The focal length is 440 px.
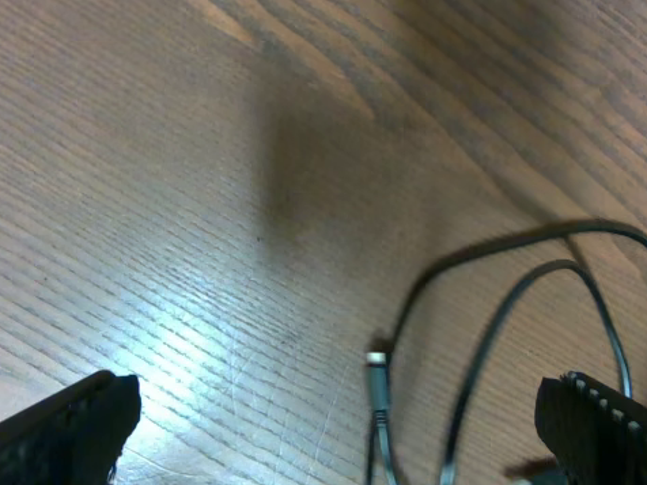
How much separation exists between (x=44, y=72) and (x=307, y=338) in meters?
0.166

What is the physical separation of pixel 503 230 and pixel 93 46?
0.673 feet

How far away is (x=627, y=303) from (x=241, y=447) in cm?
20.8

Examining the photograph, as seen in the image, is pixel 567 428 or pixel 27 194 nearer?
pixel 567 428

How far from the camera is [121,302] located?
205 mm

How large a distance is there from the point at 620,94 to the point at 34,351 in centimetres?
30.3

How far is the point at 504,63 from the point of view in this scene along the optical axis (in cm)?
20.5

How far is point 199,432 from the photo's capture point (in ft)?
0.695

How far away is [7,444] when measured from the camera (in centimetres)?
6.6

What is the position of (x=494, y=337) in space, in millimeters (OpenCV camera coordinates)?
(85, 48, 217)

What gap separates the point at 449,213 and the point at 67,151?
0.176 metres

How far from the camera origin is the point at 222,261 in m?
0.206

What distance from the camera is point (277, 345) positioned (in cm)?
21.1

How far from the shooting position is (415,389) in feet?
0.710

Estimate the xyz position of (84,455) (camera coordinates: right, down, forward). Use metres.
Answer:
(-0.045, 0.040, 0.084)

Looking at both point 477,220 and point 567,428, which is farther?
point 477,220

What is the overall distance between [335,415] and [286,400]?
0.082 ft

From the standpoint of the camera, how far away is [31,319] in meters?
0.203

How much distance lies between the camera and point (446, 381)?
0.217m

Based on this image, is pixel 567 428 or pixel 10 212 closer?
pixel 567 428

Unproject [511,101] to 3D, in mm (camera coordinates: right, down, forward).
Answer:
(90, -68, 207)
